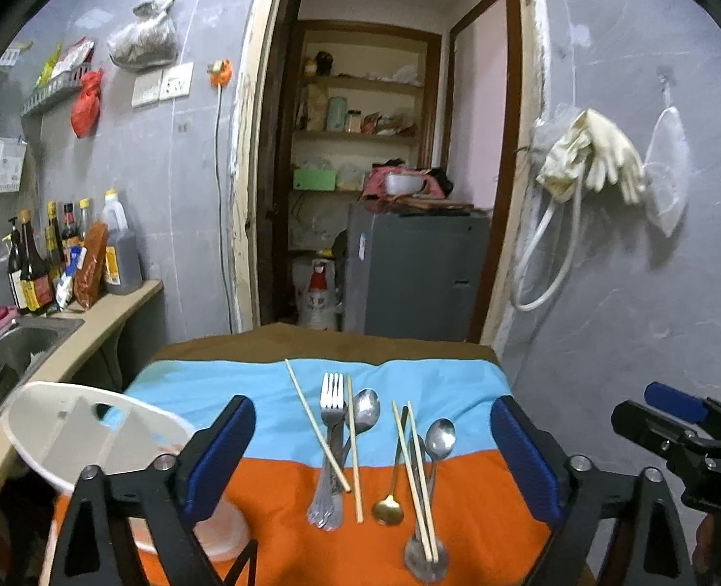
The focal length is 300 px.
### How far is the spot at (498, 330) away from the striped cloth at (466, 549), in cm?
73.8 cm

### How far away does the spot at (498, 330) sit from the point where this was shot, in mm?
827 mm

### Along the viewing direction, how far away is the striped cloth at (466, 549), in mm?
172 mm

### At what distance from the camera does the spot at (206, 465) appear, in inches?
2.6 in

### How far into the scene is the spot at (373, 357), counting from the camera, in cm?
40.8 cm

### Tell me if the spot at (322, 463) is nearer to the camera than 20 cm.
No

